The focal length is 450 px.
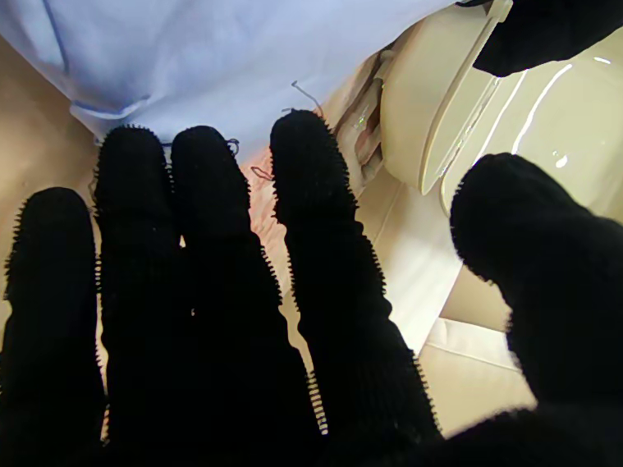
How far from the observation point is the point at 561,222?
0.253 ft

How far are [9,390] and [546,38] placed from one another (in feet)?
1.083

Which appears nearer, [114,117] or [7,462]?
[7,462]

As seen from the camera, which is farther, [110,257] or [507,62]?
[507,62]

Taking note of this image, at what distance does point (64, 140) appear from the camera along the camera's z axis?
13.6cm

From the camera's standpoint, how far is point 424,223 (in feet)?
1.681

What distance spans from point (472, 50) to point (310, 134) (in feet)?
0.844

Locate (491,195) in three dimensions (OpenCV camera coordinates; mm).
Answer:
(32, -7, 87)

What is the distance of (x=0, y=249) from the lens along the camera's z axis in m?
0.134

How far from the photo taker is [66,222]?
0.093m

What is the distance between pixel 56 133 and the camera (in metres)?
0.132

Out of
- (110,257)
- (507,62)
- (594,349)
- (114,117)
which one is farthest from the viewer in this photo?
(507,62)

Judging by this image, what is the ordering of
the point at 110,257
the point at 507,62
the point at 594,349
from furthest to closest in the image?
1. the point at 507,62
2. the point at 110,257
3. the point at 594,349

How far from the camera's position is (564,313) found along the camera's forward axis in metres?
0.072

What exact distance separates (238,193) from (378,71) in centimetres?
30.5

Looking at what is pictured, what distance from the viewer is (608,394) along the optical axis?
64 mm

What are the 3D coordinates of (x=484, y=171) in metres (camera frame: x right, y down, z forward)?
(0.032, -0.012, 0.090)

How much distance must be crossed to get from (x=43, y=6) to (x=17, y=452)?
0.272 feet

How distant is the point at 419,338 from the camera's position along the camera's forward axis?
45.3 centimetres

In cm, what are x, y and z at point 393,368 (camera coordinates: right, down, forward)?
(1.6, 2.8, 9.7)

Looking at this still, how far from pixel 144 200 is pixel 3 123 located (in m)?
0.057

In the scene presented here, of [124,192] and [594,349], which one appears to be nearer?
[594,349]
